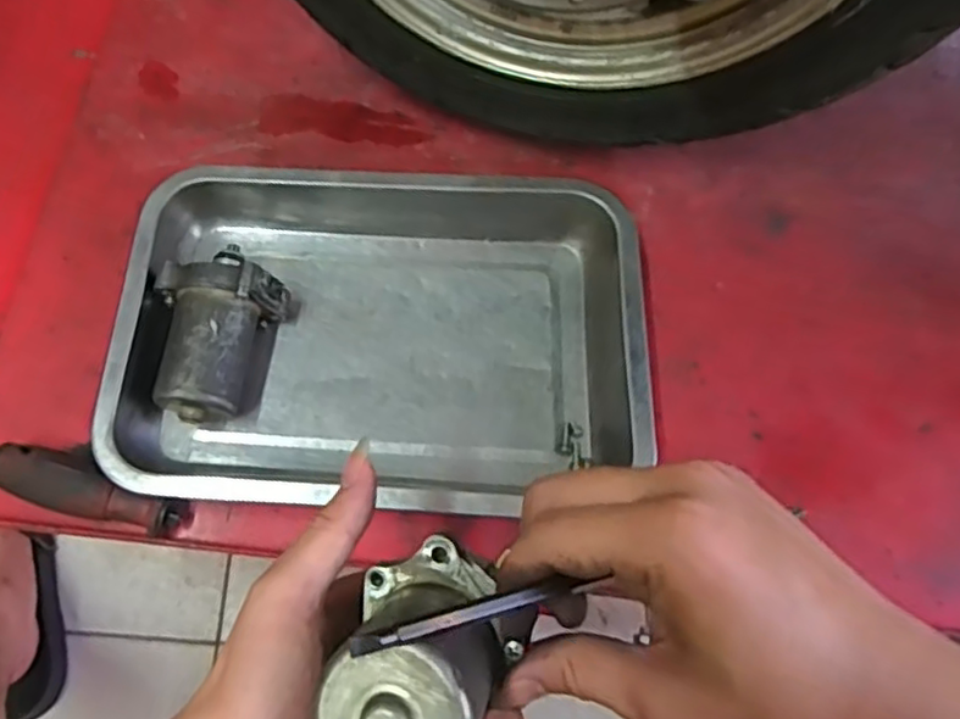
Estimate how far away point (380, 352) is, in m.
0.45
